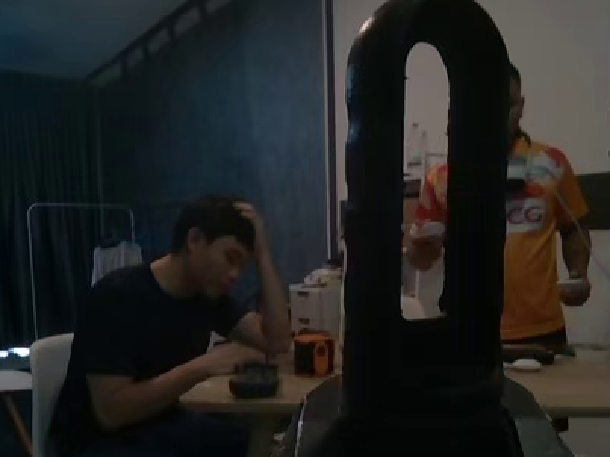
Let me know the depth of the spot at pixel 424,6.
0.075 m.
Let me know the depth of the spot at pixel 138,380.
1.418 m.
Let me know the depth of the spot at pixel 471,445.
0.076 m.
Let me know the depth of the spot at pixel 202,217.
1.487 m.
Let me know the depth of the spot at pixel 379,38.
0.074 m.
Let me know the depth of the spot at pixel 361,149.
0.075 m.
